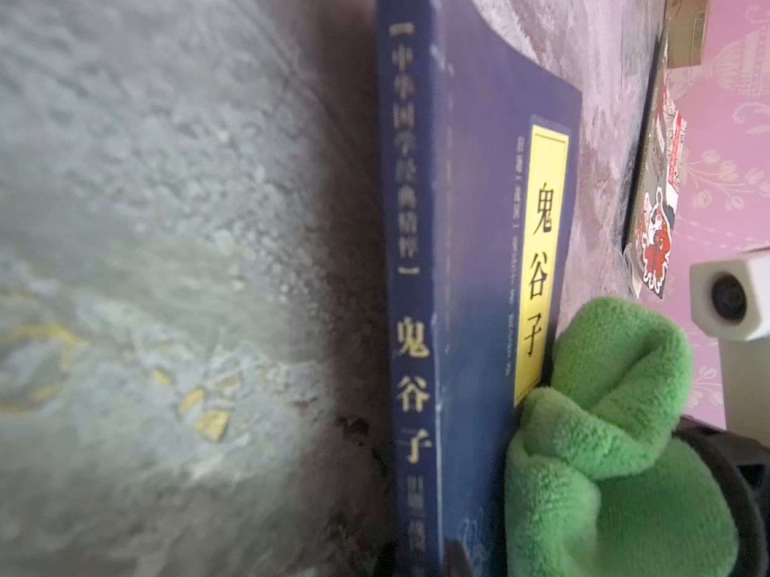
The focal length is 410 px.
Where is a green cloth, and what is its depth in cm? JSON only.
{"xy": [620, 520], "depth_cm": 13.3}
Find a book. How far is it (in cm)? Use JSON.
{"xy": [509, 152], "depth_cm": 10.5}
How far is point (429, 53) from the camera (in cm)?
6.3
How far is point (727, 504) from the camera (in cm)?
12.2
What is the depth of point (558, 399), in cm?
14.2
